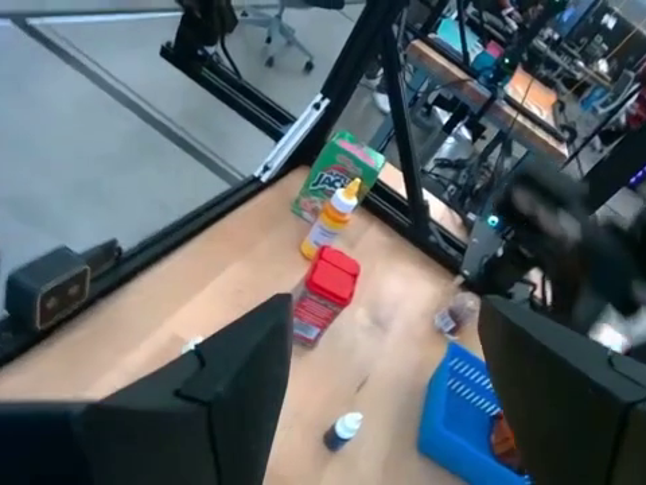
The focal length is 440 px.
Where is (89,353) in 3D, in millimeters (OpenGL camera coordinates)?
(-180, -86, -350)

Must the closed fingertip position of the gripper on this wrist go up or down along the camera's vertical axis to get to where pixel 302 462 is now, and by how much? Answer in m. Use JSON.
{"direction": "down", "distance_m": 0.164}

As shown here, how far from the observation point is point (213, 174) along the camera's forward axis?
1.942 meters

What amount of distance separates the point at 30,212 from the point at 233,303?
50.75 inches

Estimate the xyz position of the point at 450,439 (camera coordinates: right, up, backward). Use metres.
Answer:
(0.113, -0.174, -0.378)

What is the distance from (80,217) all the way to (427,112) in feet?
8.192

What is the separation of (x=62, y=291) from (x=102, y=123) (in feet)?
5.797

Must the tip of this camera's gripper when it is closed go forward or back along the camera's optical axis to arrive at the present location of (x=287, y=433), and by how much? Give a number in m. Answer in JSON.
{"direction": "forward", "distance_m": 0.266}

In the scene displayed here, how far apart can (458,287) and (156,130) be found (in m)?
1.724

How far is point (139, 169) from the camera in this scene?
5.766ft

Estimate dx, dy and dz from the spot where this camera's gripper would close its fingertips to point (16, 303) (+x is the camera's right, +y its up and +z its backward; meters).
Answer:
(-0.229, -0.025, -0.206)

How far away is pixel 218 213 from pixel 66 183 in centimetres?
129.5

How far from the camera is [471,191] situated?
95.71 inches

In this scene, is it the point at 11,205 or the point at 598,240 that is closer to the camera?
the point at 598,240

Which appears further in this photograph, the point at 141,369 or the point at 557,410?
the point at 141,369

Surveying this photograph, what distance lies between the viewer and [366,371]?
45.9 centimetres

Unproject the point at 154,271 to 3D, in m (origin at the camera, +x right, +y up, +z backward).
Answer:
(-0.161, -0.028, -0.429)

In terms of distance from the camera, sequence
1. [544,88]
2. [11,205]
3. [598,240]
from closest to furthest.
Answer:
[598,240]
[11,205]
[544,88]

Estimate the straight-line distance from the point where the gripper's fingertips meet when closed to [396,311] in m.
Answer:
0.448

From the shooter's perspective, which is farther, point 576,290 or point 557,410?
point 576,290

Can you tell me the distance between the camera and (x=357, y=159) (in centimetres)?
51.7

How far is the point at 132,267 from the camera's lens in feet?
1.363

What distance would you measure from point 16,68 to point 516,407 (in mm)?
2304

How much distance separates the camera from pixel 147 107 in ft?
6.777

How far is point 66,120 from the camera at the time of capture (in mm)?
1770

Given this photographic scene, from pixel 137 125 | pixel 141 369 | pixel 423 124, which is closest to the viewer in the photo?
pixel 141 369

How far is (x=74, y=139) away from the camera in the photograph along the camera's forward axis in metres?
1.719
